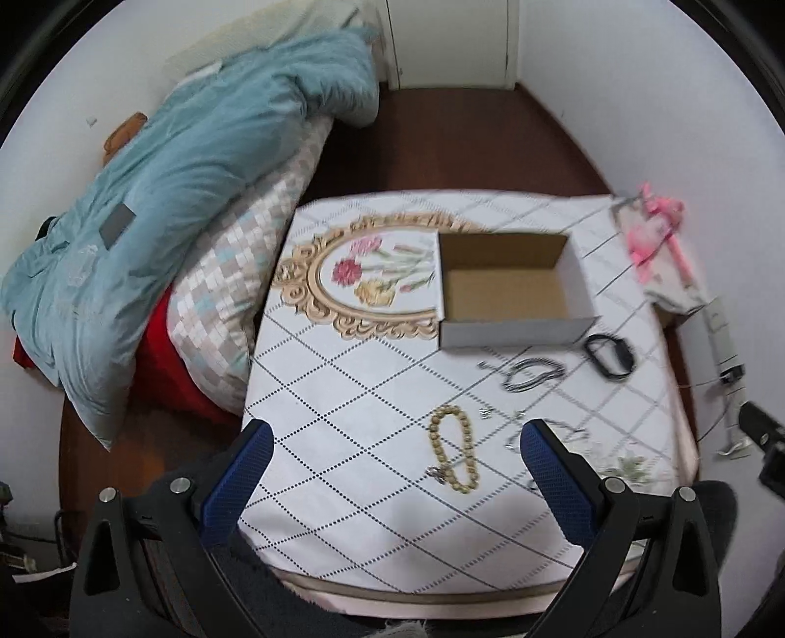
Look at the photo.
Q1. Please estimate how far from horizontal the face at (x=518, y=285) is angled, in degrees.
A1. About 0 degrees

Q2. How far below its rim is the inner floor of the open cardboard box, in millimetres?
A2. About 63 millimeters

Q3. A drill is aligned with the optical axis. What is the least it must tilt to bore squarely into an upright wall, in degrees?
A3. About 62 degrees

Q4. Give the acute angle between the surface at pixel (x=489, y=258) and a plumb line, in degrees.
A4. About 5 degrees

